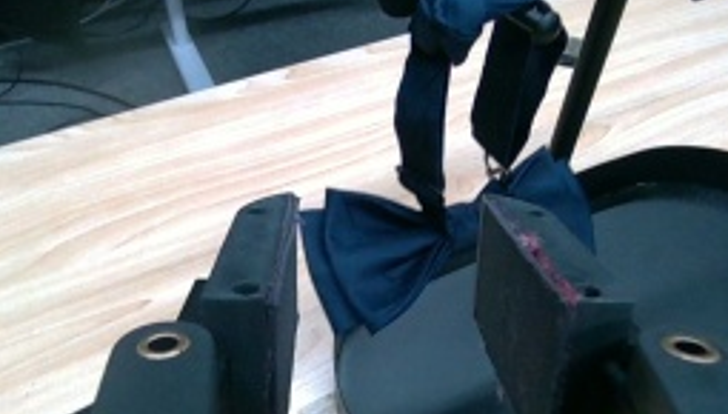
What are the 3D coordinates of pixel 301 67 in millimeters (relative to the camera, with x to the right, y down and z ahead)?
(-50, -109, 485)

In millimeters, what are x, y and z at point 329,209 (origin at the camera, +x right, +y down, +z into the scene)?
(-13, 1, 226)

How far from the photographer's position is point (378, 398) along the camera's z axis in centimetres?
28.7

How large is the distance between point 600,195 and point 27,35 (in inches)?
60.28

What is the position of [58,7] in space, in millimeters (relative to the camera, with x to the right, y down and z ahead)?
(-707, -462, 1392)

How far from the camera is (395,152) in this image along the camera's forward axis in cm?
41.7

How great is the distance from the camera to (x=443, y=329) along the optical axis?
0.314m

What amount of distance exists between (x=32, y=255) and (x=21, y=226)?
0.027m

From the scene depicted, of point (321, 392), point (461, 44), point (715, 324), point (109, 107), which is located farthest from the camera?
point (109, 107)

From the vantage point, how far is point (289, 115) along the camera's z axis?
1.450 feet

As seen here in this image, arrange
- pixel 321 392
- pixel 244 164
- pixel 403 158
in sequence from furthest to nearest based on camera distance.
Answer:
pixel 244 164 > pixel 321 392 > pixel 403 158

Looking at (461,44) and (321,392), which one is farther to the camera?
(321,392)

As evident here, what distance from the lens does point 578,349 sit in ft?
0.243

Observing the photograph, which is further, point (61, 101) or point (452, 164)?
point (61, 101)

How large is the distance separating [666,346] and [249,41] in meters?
1.727

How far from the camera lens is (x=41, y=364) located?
296mm

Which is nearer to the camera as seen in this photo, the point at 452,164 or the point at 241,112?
the point at 452,164

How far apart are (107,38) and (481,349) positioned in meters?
1.675

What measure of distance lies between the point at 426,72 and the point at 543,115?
11.36 inches

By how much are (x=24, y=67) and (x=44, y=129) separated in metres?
0.294

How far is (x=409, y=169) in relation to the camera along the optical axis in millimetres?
209

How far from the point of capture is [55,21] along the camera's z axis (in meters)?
1.419

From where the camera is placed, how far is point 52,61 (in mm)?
1602
